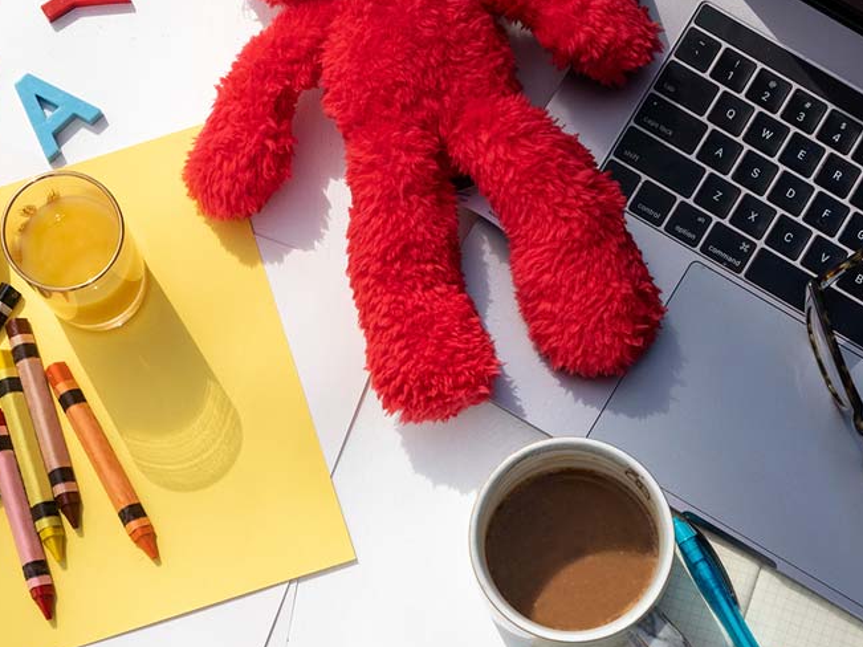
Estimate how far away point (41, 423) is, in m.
0.68
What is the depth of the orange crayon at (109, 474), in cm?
67.5
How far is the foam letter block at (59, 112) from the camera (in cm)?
71.8
